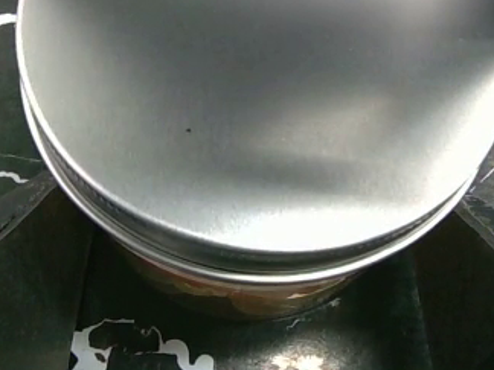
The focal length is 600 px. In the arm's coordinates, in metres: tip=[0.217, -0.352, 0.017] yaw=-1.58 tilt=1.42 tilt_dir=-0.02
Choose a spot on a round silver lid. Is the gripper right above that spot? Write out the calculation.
Round silver lid: at (267, 43)
Where the gripper would land: (256, 179)
Error right in the image ≈ -0.002 m
Error up in the image ≈ -0.005 m, after correcting for the viewing angle (in raw pixels, the point is above the landing spot)
Image right, in the arm's axes = (cos(yaw), sin(yaw)) = (cos(-1.58), sin(-1.58)) = (-0.009, -1.000)
Image up, in the arm's axes = (-sin(yaw), cos(yaw)) = (1.000, -0.009)
Move = error right × image right + error up × image up = -0.002 × (-0.009, -1.000) + (-0.005) × (1.000, -0.009) = (-0.005, 0.002) m
Target = tip + move = (0.217, -0.352) + (-0.005, 0.002) = (0.212, -0.350) m
Length of the move = √((-0.005)² + 0.002²) = 0.005 m
Lined up (within 0.02 m)? 0.005 < 0.02, so yes
